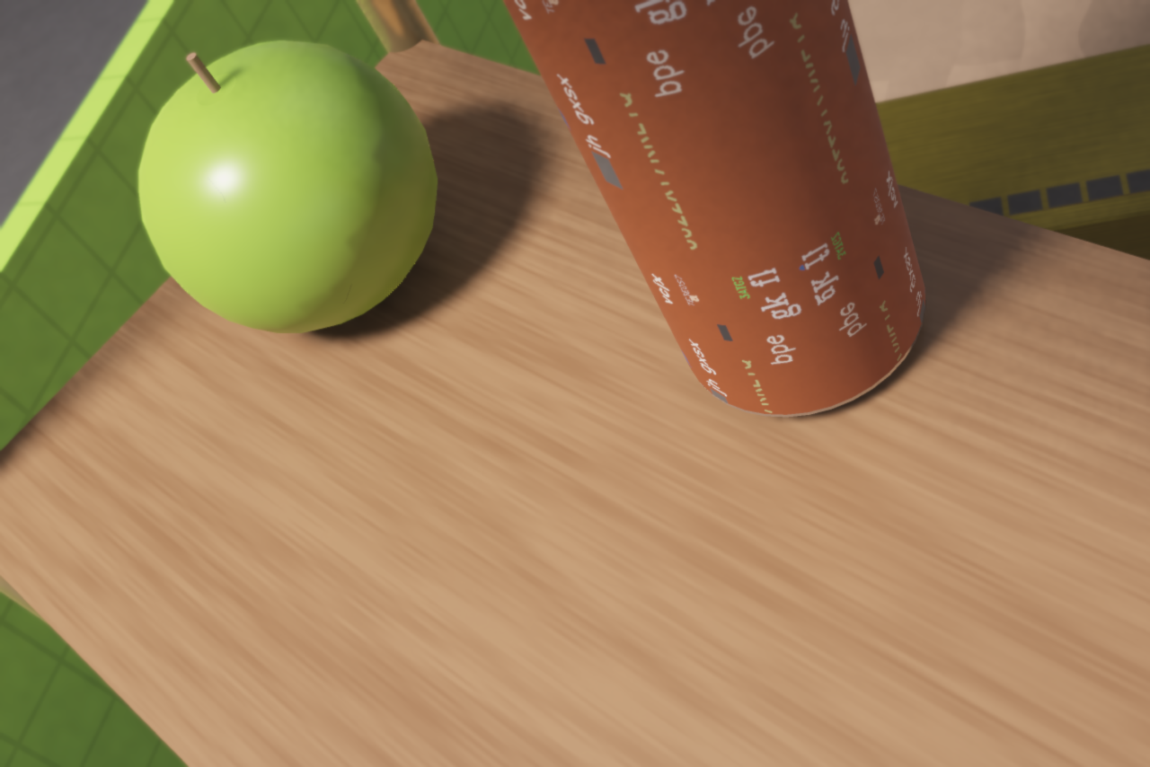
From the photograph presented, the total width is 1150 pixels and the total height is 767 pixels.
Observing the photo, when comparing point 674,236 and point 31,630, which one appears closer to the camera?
point 674,236

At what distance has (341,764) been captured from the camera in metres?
0.27

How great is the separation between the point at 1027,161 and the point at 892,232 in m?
0.48

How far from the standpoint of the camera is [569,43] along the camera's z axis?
20.5 cm

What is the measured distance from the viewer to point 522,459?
30.0 cm

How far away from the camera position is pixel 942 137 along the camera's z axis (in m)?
0.72

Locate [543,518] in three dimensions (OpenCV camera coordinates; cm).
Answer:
(-0.7, 2.9, 28.8)

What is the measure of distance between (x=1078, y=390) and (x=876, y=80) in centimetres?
56.5

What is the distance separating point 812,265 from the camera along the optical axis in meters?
0.24

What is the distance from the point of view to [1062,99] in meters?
0.71

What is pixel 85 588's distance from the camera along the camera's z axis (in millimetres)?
327

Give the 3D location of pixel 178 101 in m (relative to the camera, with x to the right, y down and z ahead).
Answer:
(-0.094, -0.067, 0.316)

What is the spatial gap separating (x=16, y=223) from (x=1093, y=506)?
0.60 metres

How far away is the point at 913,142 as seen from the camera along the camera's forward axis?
0.73 metres

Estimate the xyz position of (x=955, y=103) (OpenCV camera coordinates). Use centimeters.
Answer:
(21.0, -15.5, 73.6)

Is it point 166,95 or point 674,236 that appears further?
point 166,95

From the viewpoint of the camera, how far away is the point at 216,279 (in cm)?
31.2

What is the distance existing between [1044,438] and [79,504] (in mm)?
238

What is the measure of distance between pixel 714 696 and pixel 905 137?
0.55 meters

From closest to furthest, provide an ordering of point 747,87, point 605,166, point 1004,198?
point 747,87 → point 605,166 → point 1004,198

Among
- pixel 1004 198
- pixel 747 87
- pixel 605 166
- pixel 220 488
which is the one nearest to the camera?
pixel 747 87

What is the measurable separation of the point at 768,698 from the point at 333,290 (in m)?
0.14
